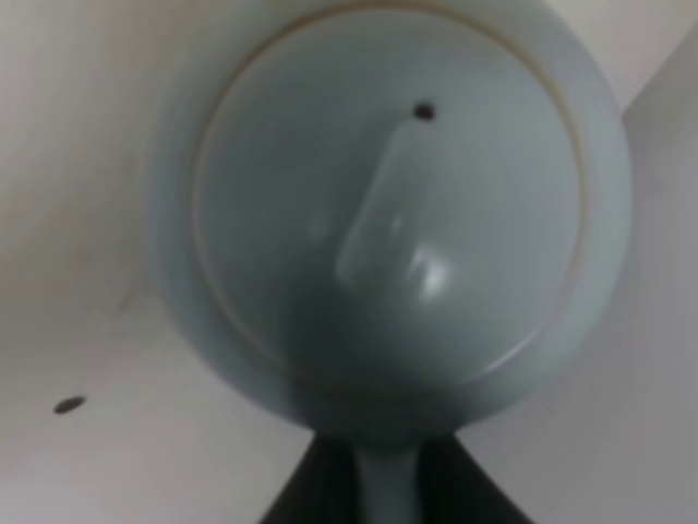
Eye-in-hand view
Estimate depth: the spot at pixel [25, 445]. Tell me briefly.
Roughly 23.4 cm from the viewpoint.
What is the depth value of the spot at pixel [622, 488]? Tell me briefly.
Somewhere near 33.8 cm.
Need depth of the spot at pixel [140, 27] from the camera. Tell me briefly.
Roughly 15.6 cm from the viewpoint.
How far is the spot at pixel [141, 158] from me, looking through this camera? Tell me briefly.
Depth: 17.9 cm.
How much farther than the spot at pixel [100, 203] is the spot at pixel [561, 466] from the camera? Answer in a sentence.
It's 16.3 cm farther away.
